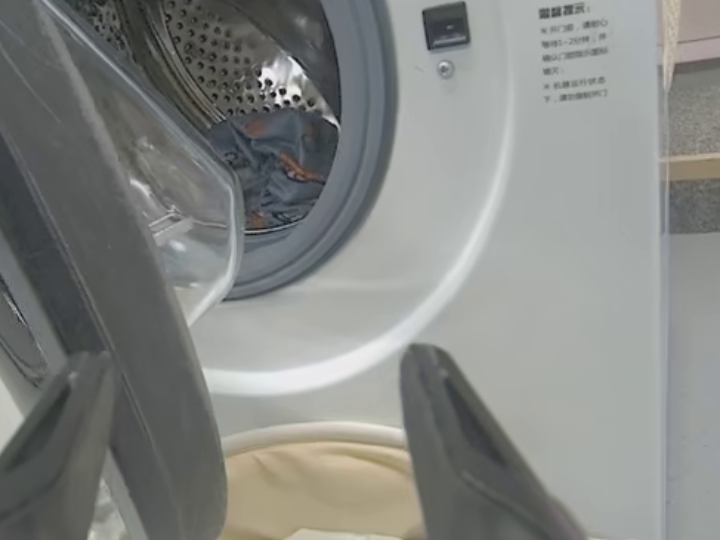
**Tell me the depth offset from the surface at column 90, row 298 to the surface at column 348, row 373. (in mm)**
Just about 343 mm.

**Camera-to-surface at column 275, row 403 range? (in mm)**
Roughly 573 mm from the viewpoint.

**Find the real distance, not the image one, between the surface at column 257, row 426 and the surface at column 348, row 373. (in mm)**
roughly 109 mm

